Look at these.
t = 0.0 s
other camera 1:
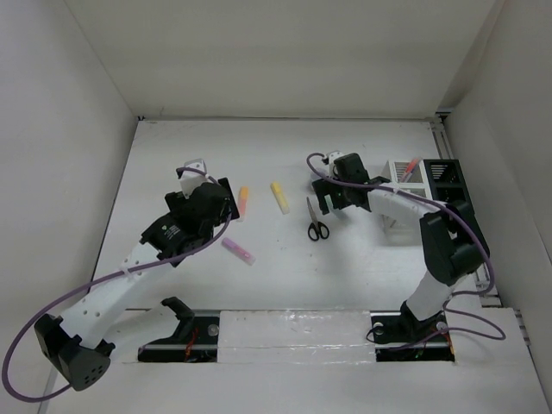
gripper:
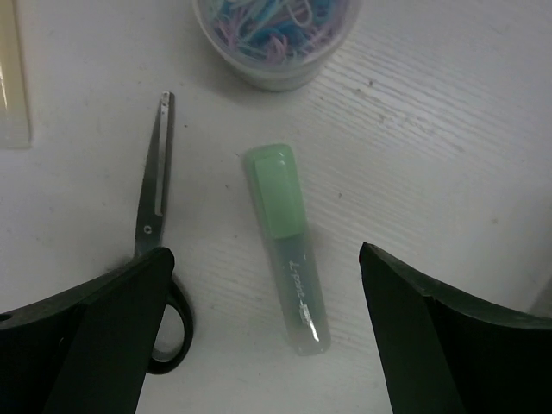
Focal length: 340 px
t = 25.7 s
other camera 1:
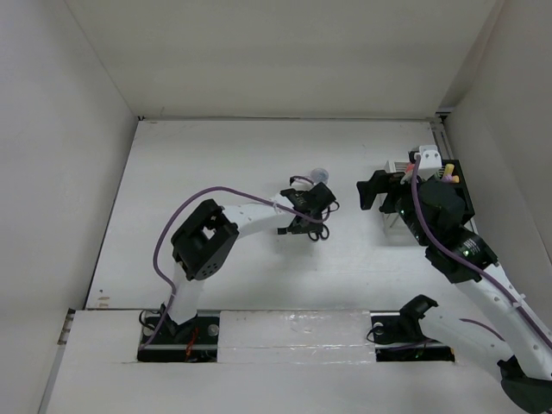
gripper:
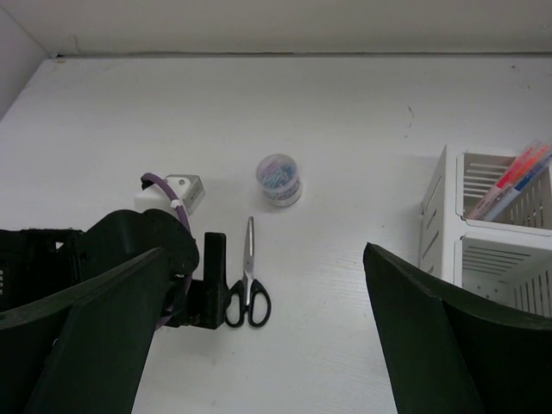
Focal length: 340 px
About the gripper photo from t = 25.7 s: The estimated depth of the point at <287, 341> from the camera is 41.5 cm.
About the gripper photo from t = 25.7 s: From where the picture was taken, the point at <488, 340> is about 6.1 cm away.
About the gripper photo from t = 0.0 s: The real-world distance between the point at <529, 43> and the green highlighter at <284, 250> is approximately 15.8 cm.
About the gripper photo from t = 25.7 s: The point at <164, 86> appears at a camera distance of 67.3 cm.
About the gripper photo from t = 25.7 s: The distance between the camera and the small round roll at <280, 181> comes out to 46.7 cm.
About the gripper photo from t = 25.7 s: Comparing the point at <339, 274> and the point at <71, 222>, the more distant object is the point at <71, 222>.
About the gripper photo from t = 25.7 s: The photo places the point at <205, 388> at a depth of 40.9 cm.
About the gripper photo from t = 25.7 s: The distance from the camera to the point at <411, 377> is 9.8 cm.
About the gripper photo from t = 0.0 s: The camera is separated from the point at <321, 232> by 18.7 cm.
